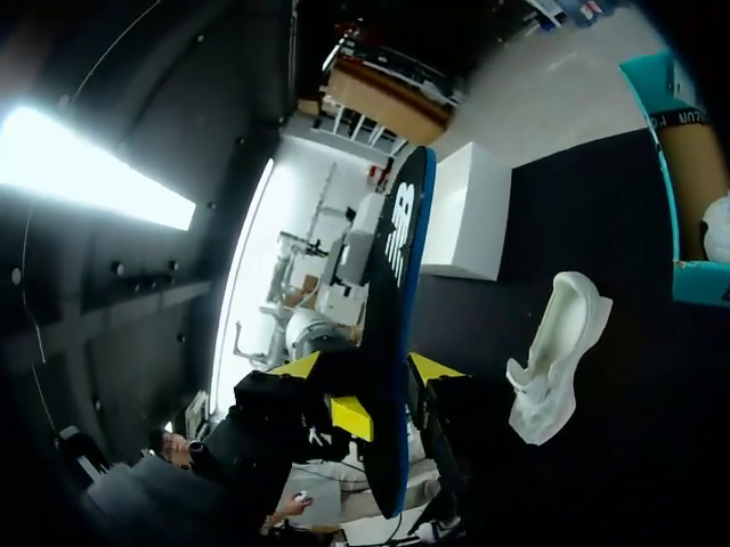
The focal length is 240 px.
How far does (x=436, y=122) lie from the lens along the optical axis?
2.751 m

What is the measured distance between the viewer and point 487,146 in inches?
72.24

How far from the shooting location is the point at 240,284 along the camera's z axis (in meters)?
4.581

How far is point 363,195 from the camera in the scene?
501.4cm

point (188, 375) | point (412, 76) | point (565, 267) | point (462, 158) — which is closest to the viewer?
point (565, 267)

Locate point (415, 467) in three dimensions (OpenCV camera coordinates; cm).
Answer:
(27.8, 113.5, 101.1)

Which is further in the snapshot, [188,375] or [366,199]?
[188,375]

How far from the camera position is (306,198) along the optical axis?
4769 mm

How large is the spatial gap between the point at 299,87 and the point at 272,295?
454.0 cm

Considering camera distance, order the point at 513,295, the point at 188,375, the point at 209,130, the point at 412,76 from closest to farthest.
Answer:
the point at 513,295
the point at 412,76
the point at 209,130
the point at 188,375

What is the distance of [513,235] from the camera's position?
47.5 centimetres

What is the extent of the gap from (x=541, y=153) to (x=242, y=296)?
17.398 ft

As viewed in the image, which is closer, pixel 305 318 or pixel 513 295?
pixel 305 318

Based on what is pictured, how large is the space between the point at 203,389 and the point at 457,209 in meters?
6.528

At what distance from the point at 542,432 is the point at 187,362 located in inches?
252.03

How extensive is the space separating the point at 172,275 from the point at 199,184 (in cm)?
162.7

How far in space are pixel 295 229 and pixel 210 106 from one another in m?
2.988

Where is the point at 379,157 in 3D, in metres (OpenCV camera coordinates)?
(0.270, -2.458, 4.946)

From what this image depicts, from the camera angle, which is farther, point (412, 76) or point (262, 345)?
point (262, 345)

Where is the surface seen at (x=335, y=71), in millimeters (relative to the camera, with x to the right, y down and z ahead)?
(-408, -2601, 2371)

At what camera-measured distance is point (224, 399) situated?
436.6 centimetres

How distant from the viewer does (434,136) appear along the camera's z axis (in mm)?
2985

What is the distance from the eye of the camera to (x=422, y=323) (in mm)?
757
